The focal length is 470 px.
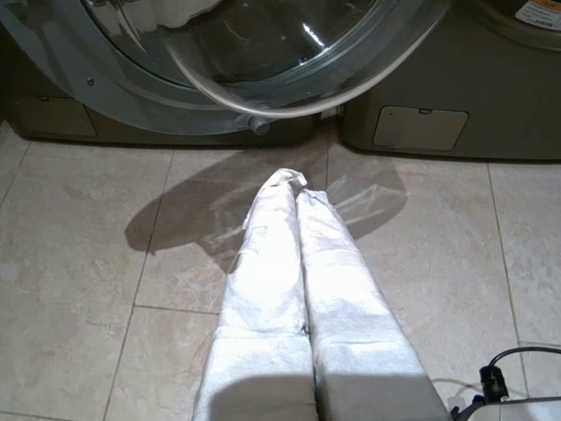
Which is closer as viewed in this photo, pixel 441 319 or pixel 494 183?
pixel 441 319

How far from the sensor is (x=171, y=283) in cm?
87.7

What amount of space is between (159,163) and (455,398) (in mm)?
740

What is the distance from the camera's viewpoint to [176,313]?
84.5cm

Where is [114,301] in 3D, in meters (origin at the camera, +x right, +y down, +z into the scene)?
(-0.314, 0.171, 0.854)

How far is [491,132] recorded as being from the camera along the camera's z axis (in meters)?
0.949

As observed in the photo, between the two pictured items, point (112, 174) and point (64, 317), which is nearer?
point (64, 317)

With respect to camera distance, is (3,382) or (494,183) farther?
(494,183)

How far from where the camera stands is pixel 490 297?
0.866m

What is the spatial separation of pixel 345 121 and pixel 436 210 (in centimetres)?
26.2

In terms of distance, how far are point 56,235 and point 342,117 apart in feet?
2.117

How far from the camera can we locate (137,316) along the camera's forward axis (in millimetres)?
840

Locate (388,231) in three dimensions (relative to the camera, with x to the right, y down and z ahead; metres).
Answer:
(0.210, 0.042, 0.941)

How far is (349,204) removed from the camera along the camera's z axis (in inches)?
38.40

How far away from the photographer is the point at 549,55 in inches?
31.19

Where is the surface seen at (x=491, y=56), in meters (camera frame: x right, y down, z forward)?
(0.347, -0.254, 0.800)

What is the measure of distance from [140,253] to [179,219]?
106mm

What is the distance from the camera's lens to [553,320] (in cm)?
84.3

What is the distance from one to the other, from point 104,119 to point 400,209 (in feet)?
2.106

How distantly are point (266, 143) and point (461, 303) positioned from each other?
50.7 centimetres

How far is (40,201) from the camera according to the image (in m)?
0.971
